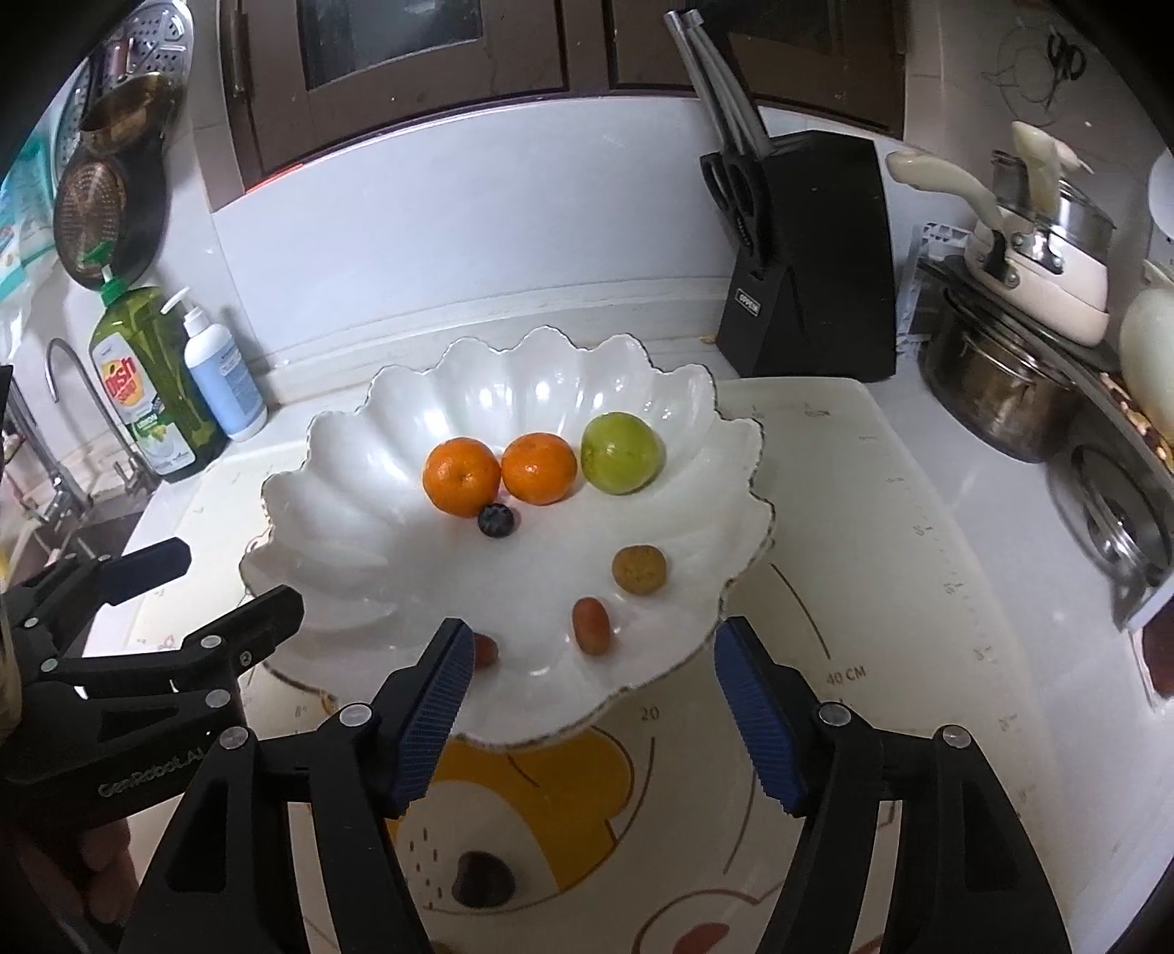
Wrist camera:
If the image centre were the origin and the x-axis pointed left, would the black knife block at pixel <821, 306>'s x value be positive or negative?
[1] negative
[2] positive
1
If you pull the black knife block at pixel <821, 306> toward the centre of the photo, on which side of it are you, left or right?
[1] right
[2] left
2
